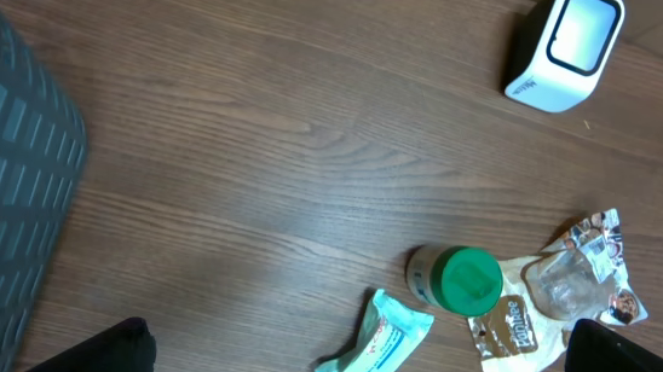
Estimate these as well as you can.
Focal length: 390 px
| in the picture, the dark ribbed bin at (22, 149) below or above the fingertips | above |
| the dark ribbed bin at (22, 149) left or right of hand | left |
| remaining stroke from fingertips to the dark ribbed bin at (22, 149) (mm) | 168 |
